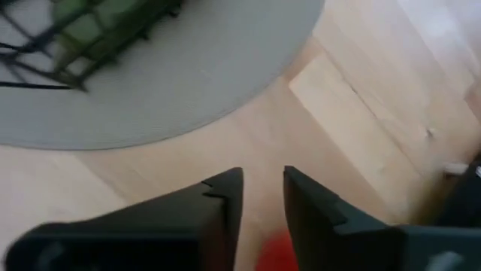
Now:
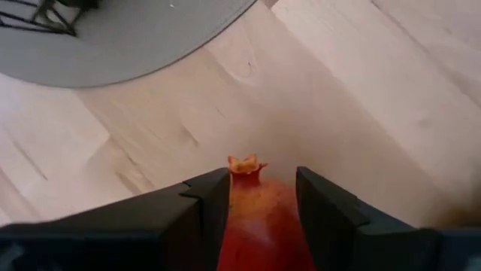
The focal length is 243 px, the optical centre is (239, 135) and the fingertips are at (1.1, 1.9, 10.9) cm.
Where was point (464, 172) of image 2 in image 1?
[404, 201]
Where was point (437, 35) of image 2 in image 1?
[384, 112]
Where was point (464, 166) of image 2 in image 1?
[405, 198]
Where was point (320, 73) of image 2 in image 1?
[321, 136]
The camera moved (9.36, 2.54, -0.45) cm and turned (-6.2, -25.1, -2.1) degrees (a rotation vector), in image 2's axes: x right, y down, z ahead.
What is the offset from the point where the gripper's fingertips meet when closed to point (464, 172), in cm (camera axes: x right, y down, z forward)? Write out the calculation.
Match in image 1: (404, 201)
Lens distortion: small
With the camera's turn undone = (404, 201) rotated by (6.2, 25.1, 2.1) degrees = (630, 215)
Shift in x = 630 − 464 = 166 px
Pixels from centre = 630 − 239 = 391 px
Depth = (focal length × move right − pixels from centre × move ahead) ÷ shift = (243 × 9.36 − 391 × (-0.45)) ÷ 166 = (2274.48 − (-175.95)) ÷ 166 = 2450.43 ÷ 166 = 14.8 cm
Right of the camera ≈ 13.9 cm
Down from the camera ≈ 2.3 cm
Offset = (right, down, depth) − fingertips = (13.9, 2.3, 14.8) − (1.1, 1.9, 10.9) = (12.8, 0.4, 3.9) cm
If I closed now, would that point be between the fingertips? no
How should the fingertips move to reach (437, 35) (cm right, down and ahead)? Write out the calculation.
Match in image 1: (384, 112)
Lens distortion: small
With the camera's turn undone = (384, 112) rotated by (6.2, 25.1, 2.1) degrees = (607, 76)
Shift in x = 607 − 437 = 170 px
Pixels from centre = 607 − 239 = 368 px
Depth = (focal length × move right − pixels from centre × move ahead) ÷ shift = (243 × 9.36 − 368 × (-0.45)) ÷ 170 = (2274.48 − (-165.6)) ÷ 170 = 2440.08 ÷ 170 = 14.4 cm
Right of the camera ≈ 11.9 cm
Down from the camera ≈ -6.1 cm
Offset = (right, down, depth) − fingertips = (11.9, -6.1, 14.4) − (1.1, 1.9, 10.9) = (10.8, -8.0, 3.5) cm
If I closed now, would that point be between the fingertips? no
